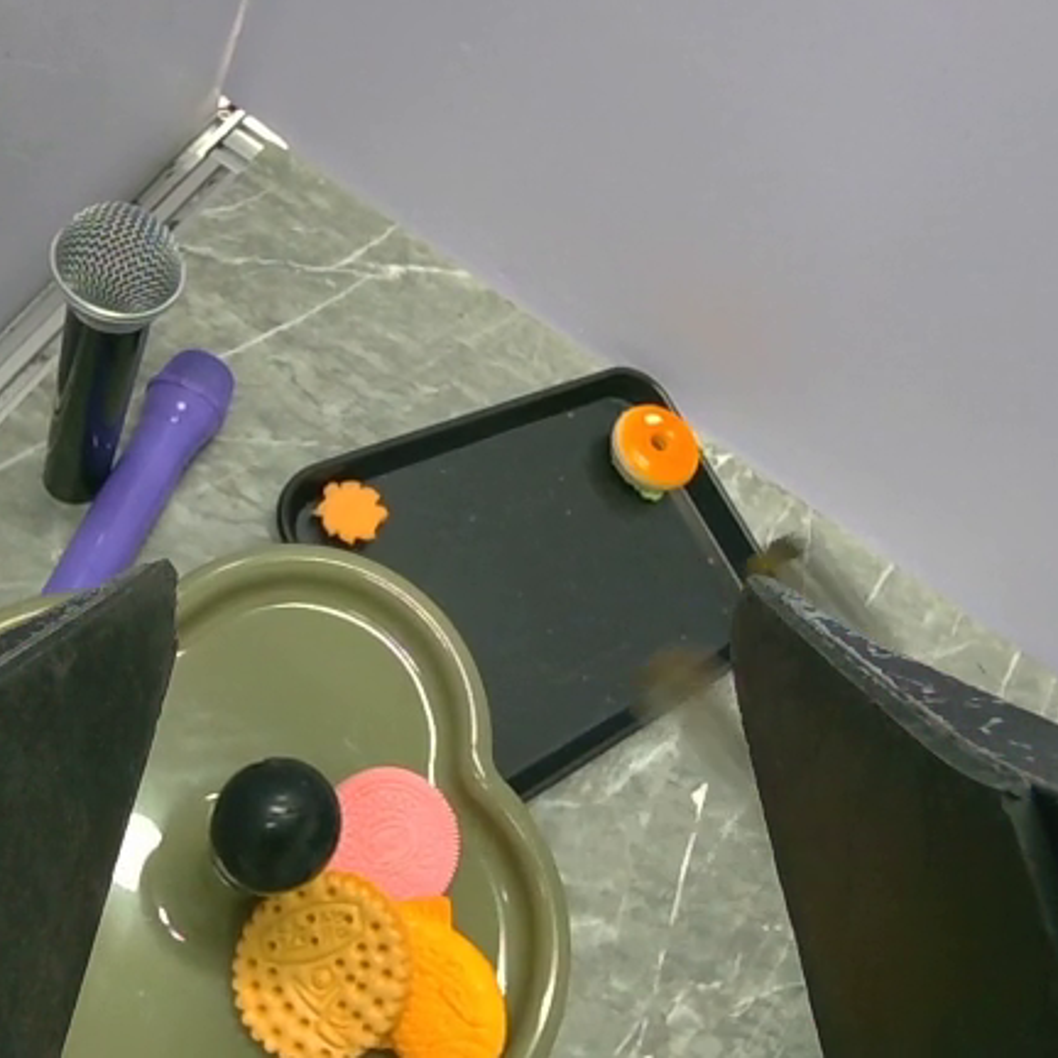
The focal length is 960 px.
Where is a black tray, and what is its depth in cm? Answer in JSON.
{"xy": [566, 579], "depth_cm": 67.4}
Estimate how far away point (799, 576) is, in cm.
77.6
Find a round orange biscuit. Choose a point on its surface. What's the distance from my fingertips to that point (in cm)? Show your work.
Where the fingertips would meet: pixel (450, 590), depth ≈ 14.9 cm
Round orange biscuit: pixel (322, 971), depth ≈ 25.0 cm
Forward = object depth - fingertip depth = 25.0 - 14.9 = 10.1 cm
Right of the fingertips ≈ -3.8 cm
Down from the fingertips ≈ 11.2 cm
Distance = √(forward² + right² + down²) = √(10.1² + (-3.8)² + 11.2²) = 15.6 cm
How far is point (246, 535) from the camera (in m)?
0.588
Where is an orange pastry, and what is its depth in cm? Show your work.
Pixel: (353, 513)
Opposite edges: (322, 497), (379, 525)
Apparent size = √((379 - 322)² + (525 - 497)²) = 64 px
Physical size ≈ 4.0 cm
Distance = focal length × physical size / apparent size = 960 × 4.0 / 64 = 60.0 cm
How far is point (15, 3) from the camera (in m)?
0.413
